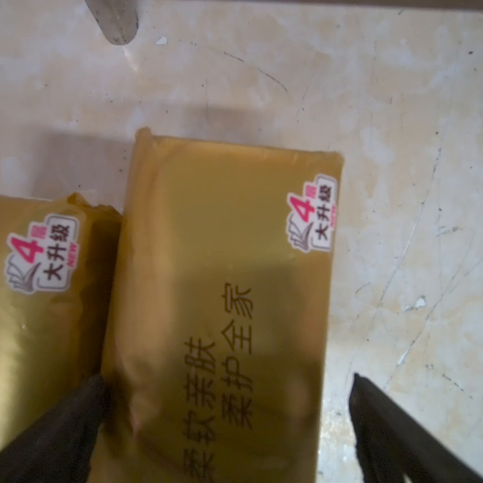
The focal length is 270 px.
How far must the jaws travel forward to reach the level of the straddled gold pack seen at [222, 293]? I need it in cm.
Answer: 0.9 cm.
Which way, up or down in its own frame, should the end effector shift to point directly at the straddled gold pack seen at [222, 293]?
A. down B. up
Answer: B.
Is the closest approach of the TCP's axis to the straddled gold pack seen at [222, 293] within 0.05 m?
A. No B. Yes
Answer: B.
